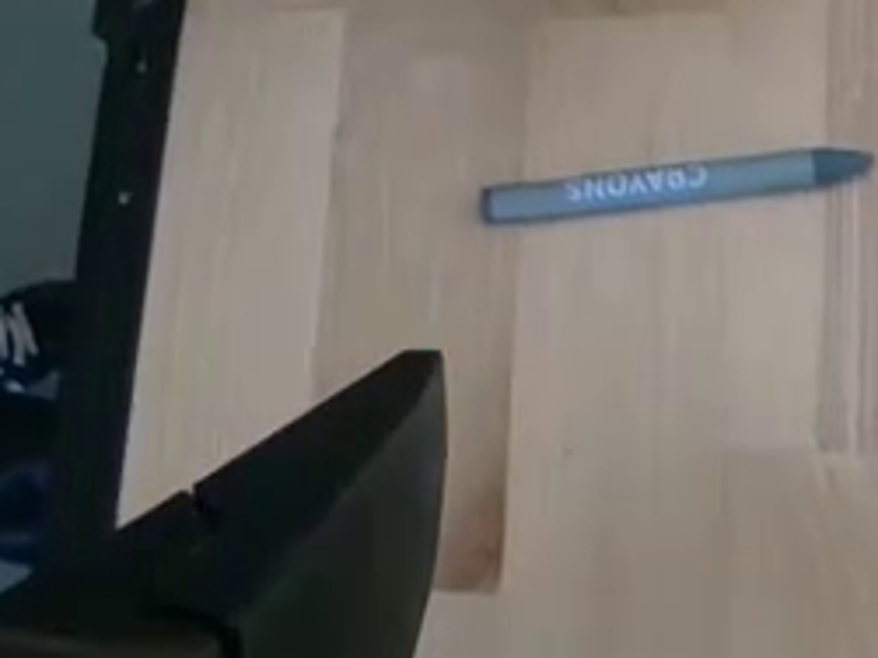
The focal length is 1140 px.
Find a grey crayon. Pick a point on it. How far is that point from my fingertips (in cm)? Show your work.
Where the fingertips would meet: pixel (694, 392), depth ≈ 10.9 cm
Grey crayon: pixel (676, 183), depth ≈ 25.3 cm
Forward = object depth - fingertip depth = 25.3 - 10.9 = 14.4 cm
Right of the fingertips ≈ 1.0 cm
Down from the fingertips ≈ -2.2 cm
Total distance = sqrt(forward^2 + right^2 + down^2) = sqrt(14.4^2 + 1.0^2 + (-2.2)^2) = 14.6 cm
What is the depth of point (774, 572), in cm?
23.4
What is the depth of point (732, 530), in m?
0.237
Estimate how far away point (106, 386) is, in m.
0.267
